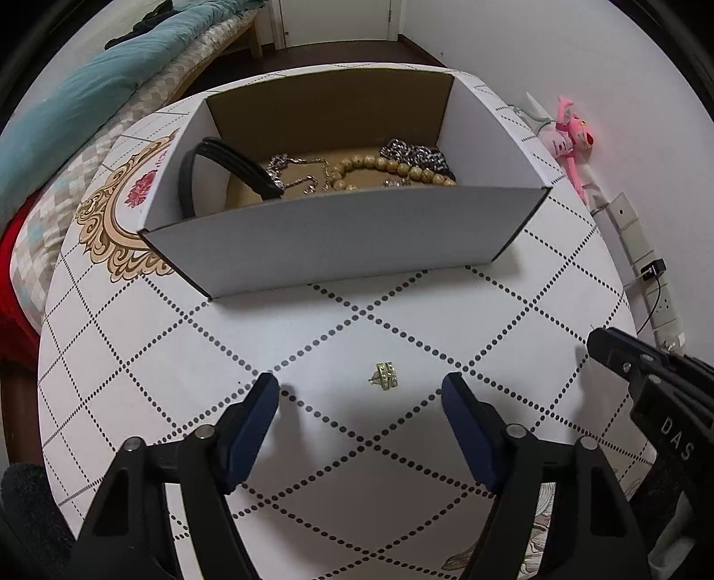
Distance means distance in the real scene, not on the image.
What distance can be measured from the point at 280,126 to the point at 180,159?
0.278ft

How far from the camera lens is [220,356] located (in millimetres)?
136

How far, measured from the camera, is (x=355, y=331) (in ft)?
0.47

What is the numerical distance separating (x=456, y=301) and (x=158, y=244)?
0.15m

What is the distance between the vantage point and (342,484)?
0.11 metres

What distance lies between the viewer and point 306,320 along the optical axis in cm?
14.4

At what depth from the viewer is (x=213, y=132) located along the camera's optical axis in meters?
0.14

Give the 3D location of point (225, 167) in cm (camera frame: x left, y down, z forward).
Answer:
(6.8, -6.9, 11.5)

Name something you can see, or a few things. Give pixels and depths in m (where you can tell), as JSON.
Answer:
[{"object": "beaded bracelet", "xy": [393, 167]}, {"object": "small gold earring", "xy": [386, 376], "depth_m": 0.134}, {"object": "black headband", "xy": [232, 165], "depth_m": 0.115}, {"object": "white cardboard box", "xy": [339, 241], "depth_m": 0.115}, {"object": "white dotted tablecloth", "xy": [313, 330], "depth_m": 0.142}]

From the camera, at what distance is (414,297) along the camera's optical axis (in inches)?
5.90

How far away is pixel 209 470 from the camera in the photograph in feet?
0.17

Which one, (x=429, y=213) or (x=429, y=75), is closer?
(x=429, y=213)

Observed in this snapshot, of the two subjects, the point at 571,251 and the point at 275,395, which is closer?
the point at 275,395

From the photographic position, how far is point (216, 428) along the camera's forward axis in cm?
6.7

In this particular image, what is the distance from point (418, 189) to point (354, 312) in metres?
0.08

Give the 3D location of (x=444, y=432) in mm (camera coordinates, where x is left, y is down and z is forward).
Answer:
(-43, 66, 124)

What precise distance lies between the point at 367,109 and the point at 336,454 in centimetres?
21.7

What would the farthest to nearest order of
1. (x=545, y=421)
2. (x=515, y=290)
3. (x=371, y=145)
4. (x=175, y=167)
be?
1. (x=371, y=145)
2. (x=515, y=290)
3. (x=545, y=421)
4. (x=175, y=167)
